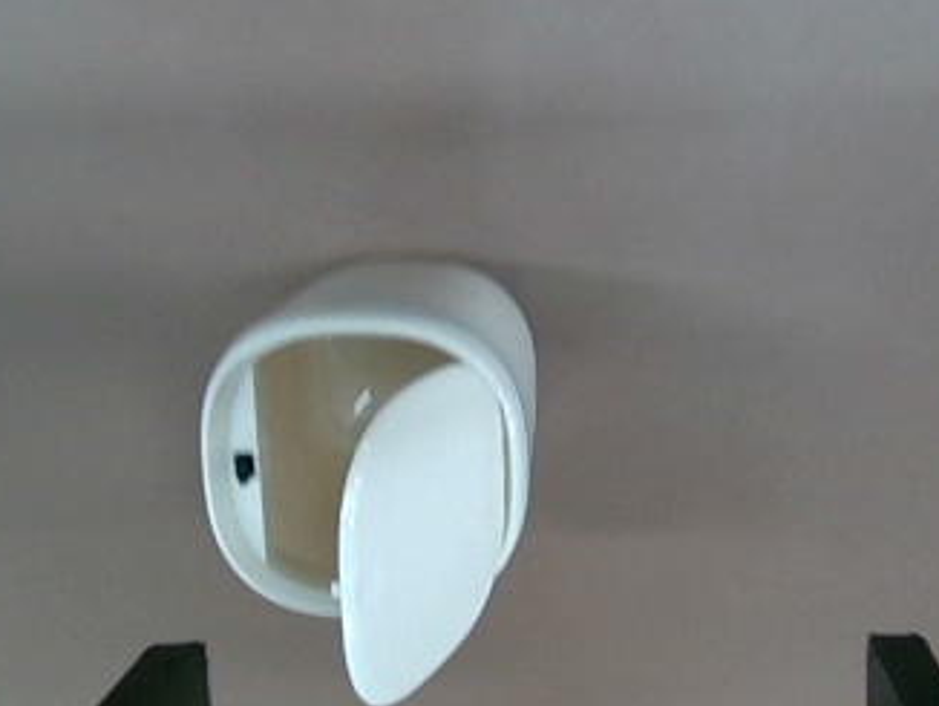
The gripper's remaining advance to be level with the can at [384, 329] is 0.28 m.
The left-right offset of the can at [384, 329] with respect to the end effector is 0.09 m left.
